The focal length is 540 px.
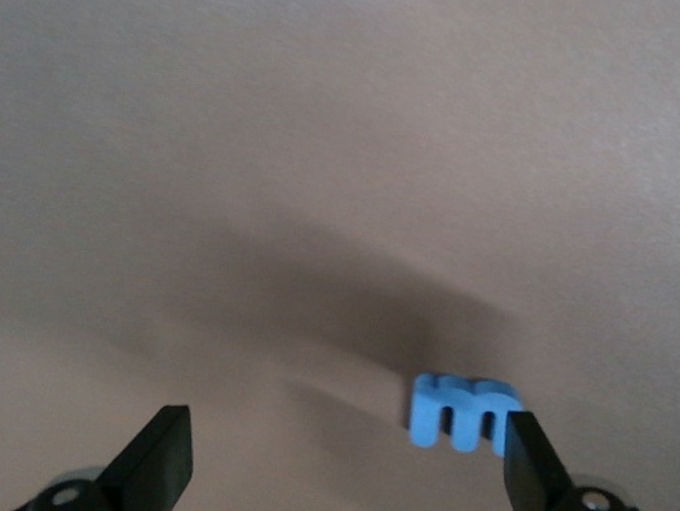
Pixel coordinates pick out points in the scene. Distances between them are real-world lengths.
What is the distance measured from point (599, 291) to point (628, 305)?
10mm

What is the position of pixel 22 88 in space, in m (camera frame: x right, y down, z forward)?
(-0.103, -0.054, 0.179)

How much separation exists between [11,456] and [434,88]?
0.712 feet

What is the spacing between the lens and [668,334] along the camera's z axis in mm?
163

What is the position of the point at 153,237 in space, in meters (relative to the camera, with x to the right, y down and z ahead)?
(-0.063, -0.006, 0.186)

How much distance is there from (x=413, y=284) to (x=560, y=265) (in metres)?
0.047

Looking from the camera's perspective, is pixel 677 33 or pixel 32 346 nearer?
pixel 677 33

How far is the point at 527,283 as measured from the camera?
16.7 centimetres

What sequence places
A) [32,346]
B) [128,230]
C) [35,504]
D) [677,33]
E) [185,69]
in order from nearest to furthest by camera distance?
1. [35,504]
2. [677,33]
3. [185,69]
4. [128,230]
5. [32,346]

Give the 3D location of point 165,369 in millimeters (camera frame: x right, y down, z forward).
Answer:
(-63, 41, 201)

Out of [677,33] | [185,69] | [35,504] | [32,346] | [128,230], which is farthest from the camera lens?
[32,346]

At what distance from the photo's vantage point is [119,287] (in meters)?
0.194

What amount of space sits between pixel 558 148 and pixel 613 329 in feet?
0.204

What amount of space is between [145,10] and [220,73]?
0.096 feet

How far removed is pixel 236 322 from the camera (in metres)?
0.190

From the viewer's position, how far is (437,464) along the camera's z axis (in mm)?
193

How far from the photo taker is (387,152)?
6.41 inches

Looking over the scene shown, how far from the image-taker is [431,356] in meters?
0.180

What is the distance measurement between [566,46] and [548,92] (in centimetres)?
1.4

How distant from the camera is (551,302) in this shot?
16.7 cm

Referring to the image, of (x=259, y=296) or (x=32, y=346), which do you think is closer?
(x=259, y=296)

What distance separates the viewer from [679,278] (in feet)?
0.517

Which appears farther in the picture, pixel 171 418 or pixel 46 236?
pixel 46 236
